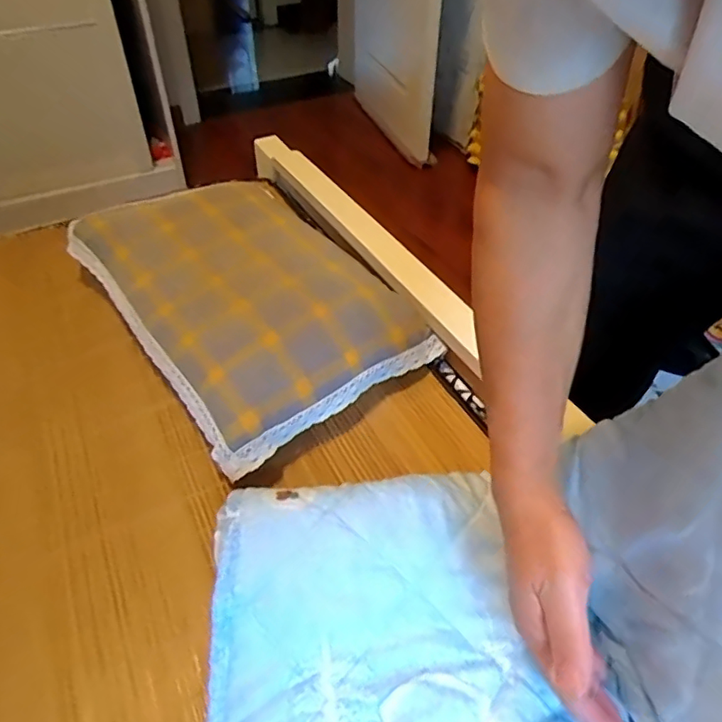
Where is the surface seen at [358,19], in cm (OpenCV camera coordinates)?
(-1.0, -137.3, 227.6)

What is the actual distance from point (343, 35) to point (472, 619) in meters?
2.529

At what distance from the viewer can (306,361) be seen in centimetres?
68.2

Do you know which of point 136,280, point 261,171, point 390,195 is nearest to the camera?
point 136,280

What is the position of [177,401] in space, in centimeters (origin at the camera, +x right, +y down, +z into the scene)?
(-24.6, 5.5, 75.7)

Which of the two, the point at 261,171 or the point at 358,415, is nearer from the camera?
the point at 358,415

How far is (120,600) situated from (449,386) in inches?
18.16

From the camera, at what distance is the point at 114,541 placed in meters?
0.595

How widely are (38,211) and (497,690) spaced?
2377 mm

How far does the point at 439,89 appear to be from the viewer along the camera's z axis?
1.969 metres

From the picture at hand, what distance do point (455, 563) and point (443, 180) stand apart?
1.822m

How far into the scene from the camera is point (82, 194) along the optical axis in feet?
6.713

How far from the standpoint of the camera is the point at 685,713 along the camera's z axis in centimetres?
36.0

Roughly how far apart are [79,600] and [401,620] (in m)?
0.351

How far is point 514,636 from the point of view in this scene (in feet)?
1.493

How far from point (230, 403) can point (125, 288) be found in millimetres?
300

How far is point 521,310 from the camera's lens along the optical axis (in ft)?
1.328

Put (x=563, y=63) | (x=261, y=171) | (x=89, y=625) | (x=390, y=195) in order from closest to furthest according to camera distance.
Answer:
(x=563, y=63) → (x=89, y=625) → (x=261, y=171) → (x=390, y=195)

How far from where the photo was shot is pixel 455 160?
2101 millimetres

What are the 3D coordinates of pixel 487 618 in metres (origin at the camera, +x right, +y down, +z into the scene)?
(0.103, 0.209, 0.459)

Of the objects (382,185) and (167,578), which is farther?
(382,185)

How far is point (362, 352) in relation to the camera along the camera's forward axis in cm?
71.6

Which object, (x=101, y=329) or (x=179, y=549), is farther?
(x=101, y=329)
